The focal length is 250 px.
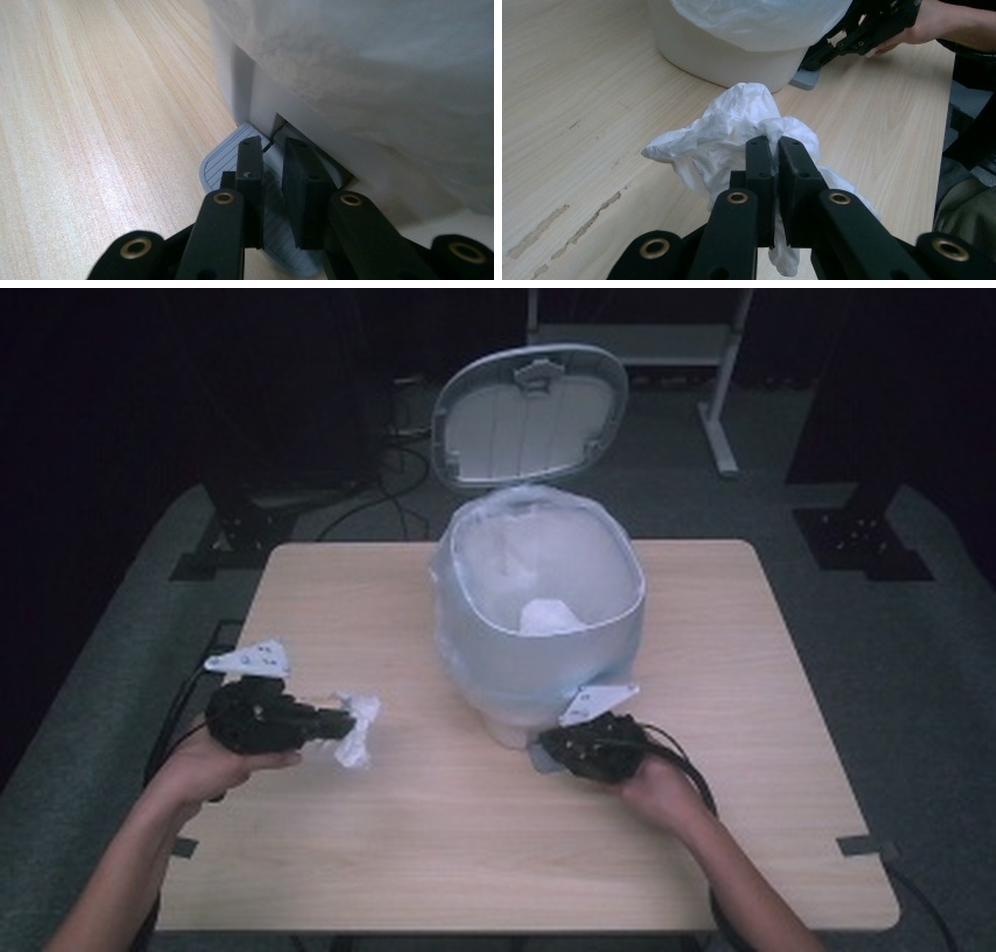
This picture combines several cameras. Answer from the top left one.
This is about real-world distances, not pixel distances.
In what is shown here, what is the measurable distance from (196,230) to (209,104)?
97 mm

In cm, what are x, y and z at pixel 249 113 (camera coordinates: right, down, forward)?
(0.1, -1.0, 9.8)

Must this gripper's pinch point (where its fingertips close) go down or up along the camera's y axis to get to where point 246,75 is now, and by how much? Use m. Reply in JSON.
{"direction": "up", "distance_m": 0.027}

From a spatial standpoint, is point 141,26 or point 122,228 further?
point 141,26

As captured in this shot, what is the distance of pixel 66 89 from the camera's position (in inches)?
5.52

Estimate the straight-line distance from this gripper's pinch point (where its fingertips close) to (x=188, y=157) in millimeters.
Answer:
41

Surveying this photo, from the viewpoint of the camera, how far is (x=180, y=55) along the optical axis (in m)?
0.157

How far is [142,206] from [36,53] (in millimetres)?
119

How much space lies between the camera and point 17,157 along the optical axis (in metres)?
0.120

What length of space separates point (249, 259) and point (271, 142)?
0.046 m

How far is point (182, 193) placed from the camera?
4.64 inches

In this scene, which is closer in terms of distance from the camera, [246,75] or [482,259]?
[482,259]

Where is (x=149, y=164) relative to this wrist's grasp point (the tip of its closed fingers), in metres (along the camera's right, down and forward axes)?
(-0.056, 0.006, 0.011)

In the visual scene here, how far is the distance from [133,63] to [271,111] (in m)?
0.107

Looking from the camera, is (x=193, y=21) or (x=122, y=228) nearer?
(x=122, y=228)

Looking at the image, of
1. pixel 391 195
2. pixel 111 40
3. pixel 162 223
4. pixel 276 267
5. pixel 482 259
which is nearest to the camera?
pixel 482 259

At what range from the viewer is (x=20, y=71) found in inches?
5.66

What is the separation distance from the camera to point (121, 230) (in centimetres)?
10.9

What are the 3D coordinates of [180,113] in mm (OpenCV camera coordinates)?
(-36, -14, 138)

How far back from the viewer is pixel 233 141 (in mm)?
105

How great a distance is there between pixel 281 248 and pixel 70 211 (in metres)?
0.093

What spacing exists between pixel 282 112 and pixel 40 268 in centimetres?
11.3

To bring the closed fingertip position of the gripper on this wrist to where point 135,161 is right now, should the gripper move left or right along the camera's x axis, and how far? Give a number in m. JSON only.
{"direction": "left", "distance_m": 0.063}

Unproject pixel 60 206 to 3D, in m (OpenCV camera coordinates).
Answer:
(-0.083, 0.029, 0.111)

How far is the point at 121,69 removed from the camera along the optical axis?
0.149 metres

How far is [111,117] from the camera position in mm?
134

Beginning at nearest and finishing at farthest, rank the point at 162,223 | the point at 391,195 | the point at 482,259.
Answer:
the point at 482,259
the point at 391,195
the point at 162,223
